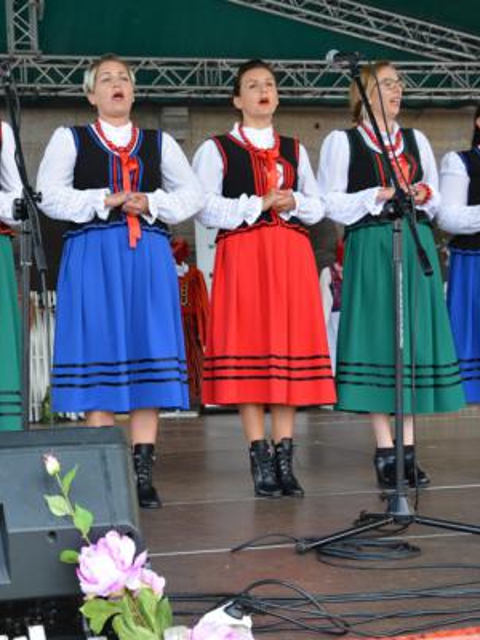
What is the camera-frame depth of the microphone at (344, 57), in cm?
259.8
